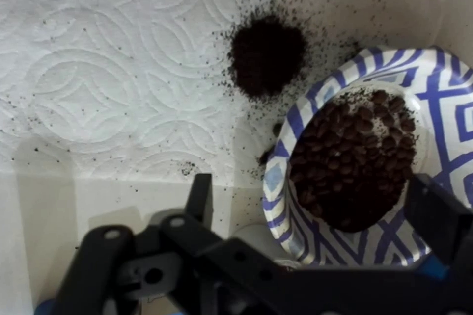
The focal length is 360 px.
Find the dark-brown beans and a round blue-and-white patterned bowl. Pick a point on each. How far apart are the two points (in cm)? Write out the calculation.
Dark-brown beans: pixel (345, 154), depth ~ 23.1 cm
Round blue-and-white patterned bowl: pixel (463, 119), depth ~ 21.6 cm
Gap in the image plane ~ 7.0 cm
Depth gap = 23.1 - 21.6 = 1.5 cm
Straight-line distance = sqrt(gap in the image plane**2 + depth gap**2) = sqrt(7.0**2 + 1.5**2) = 7.2 cm
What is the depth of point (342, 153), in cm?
23.1
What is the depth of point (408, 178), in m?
0.249
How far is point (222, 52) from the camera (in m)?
0.196
